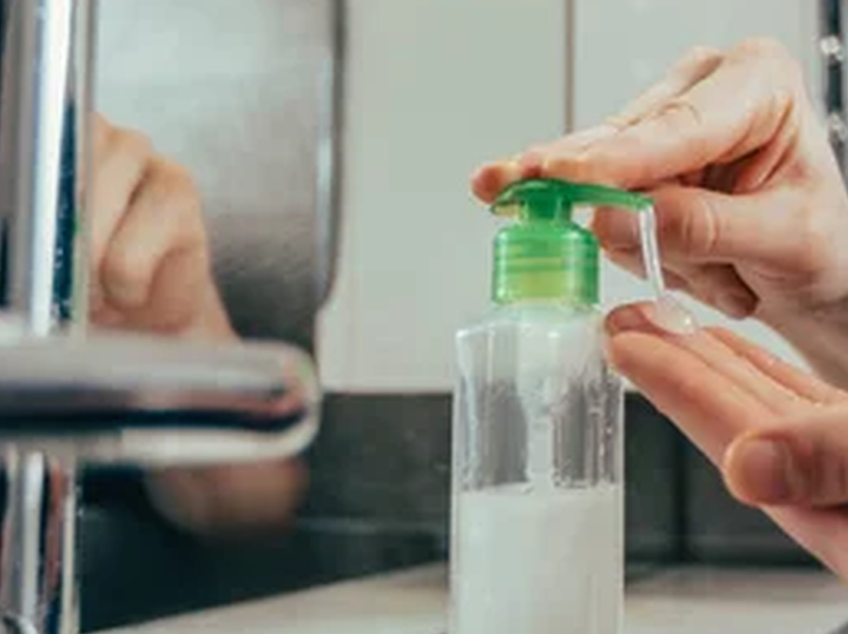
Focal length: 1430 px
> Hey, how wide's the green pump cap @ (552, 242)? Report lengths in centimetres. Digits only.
3.4
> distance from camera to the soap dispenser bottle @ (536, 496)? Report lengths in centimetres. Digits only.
35.3
